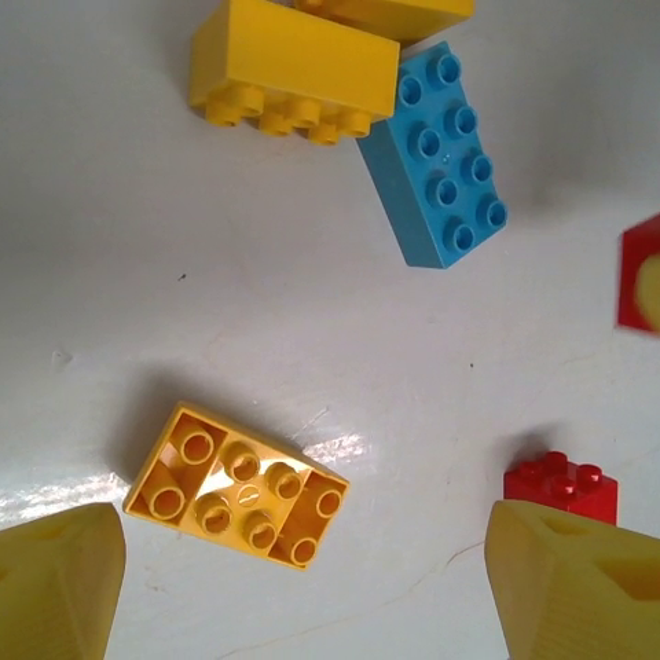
**As seen from the camera, a string stretched from the gripper to the blue brick at (446, 158) would run in which direction, right or left?**
right

**Were the small red brick at (560, 488) dragged directly away from the gripper, would it drift left or right in this view?**
right

**Which way would a fan aimed from the small red brick at (560, 488) at the blue brick at (446, 158) push the air, left or right as seen by the camera?**
left

